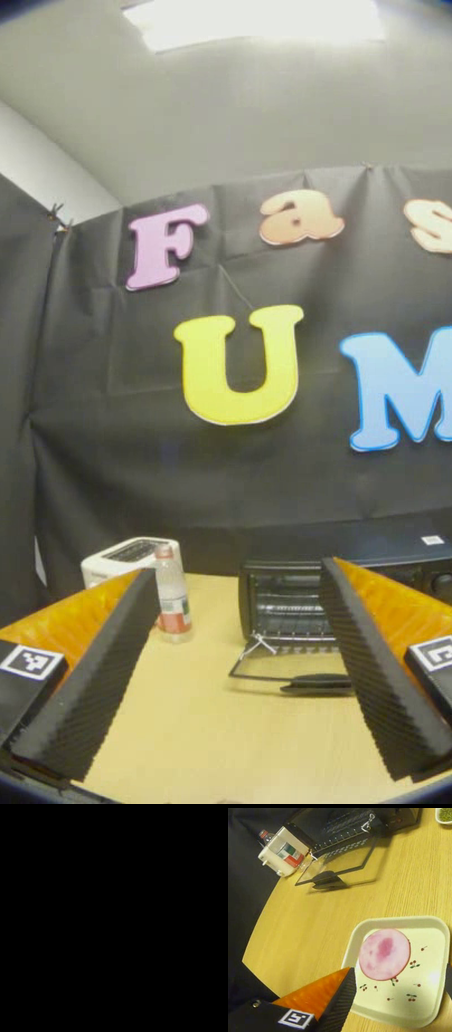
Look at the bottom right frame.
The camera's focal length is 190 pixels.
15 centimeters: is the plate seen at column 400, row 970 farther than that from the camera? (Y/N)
Y.

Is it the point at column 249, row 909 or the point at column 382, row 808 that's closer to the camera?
The point at column 382, row 808.

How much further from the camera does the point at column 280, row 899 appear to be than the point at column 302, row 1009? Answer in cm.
Around 61.2 centimeters.

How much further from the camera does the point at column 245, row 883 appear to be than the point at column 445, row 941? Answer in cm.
Around 93.5 centimeters.

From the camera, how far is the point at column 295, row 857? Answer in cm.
Around 66.5 centimeters.

